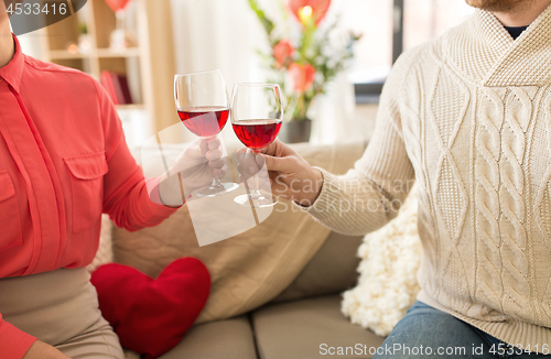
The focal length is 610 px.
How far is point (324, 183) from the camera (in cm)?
101.5
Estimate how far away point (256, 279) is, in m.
1.284
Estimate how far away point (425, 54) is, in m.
1.041
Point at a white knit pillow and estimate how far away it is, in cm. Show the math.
Pixel: (387, 273)
Opposite edges: (368, 327), (416, 186)
Span in pixels = sqrt((416 - 368)**2 + (327 - 186)**2) = 149 px
Physical span ~ 30.4 cm
Depth = focal length * physical span / span in pixels = 610 * 30.4 / 149 = 124.5 cm
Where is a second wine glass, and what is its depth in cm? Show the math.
Pixel: (256, 128)
Opposite edges: (256, 84), (257, 206)
Span in pixels = sqrt((257 - 256)**2 + (206 - 84)**2) = 122 px
Physical span ~ 17.3 cm
Depth = focal length * physical span / span in pixels = 610 * 17.3 / 122 = 86.5 cm
